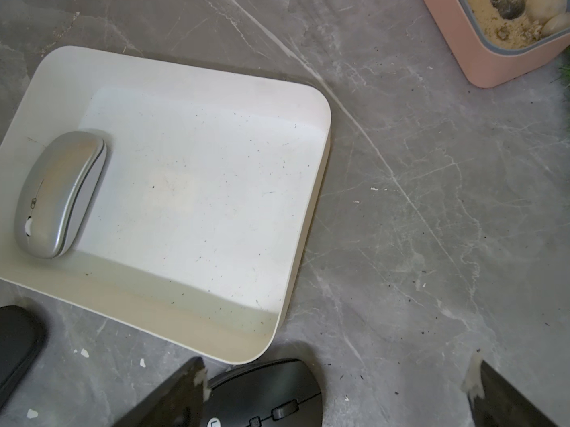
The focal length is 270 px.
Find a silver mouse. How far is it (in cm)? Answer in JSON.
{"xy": [62, 180], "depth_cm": 23.9}
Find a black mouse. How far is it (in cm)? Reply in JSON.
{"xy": [262, 409], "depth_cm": 18.0}
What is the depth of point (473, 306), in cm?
20.1
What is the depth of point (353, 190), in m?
0.228
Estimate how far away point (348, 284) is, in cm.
21.4
